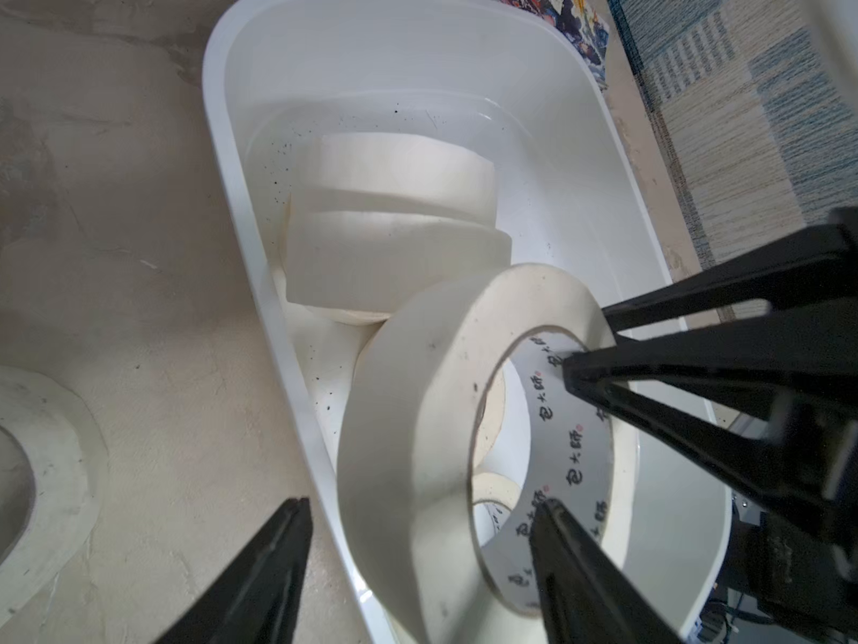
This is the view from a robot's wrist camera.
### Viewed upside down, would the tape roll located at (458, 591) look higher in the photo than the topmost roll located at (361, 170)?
yes

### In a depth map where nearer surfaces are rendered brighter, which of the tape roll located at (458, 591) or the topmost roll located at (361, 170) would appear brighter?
the tape roll

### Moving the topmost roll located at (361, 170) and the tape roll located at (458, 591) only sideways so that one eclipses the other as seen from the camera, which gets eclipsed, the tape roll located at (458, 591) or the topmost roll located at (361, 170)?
the topmost roll

